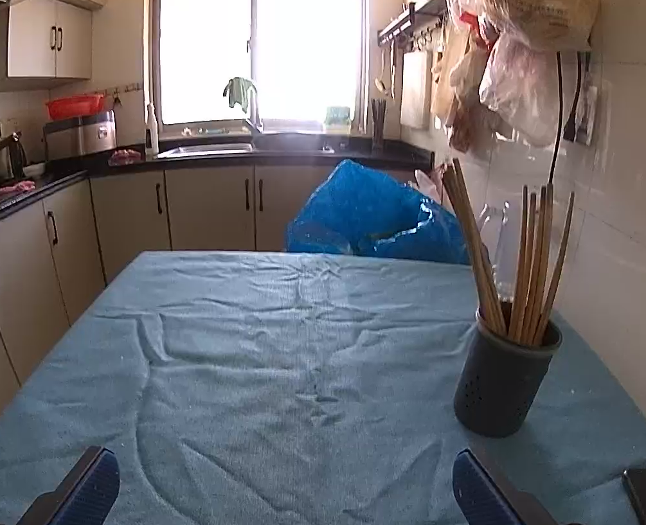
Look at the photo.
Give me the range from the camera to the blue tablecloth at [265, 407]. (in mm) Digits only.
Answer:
329
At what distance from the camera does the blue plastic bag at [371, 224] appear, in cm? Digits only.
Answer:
95.9
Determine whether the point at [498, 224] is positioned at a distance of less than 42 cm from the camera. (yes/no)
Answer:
no
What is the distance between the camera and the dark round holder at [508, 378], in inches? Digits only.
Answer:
11.3
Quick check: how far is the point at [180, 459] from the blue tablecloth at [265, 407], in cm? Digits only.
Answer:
9.2
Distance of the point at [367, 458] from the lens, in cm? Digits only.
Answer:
28.3
